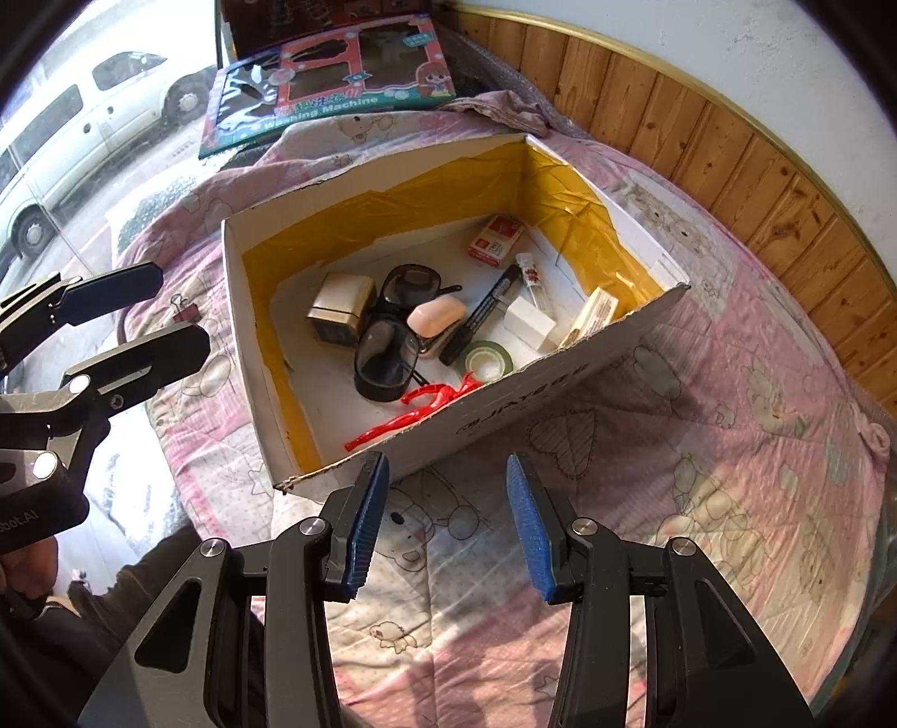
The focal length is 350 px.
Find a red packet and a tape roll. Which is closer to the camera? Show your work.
Red packet: at (496, 238), depth ~ 35.6 cm
Tape roll: at (488, 359), depth ~ 30.4 cm
Comparison: 30.4 < 35.6
Closer to the camera: tape roll
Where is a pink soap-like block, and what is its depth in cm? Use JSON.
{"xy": [438, 314], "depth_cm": 28.9}
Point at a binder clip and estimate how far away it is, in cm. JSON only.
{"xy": [183, 308], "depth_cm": 32.1}
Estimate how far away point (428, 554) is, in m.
0.234
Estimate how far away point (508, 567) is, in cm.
23.1
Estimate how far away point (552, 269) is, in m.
0.358
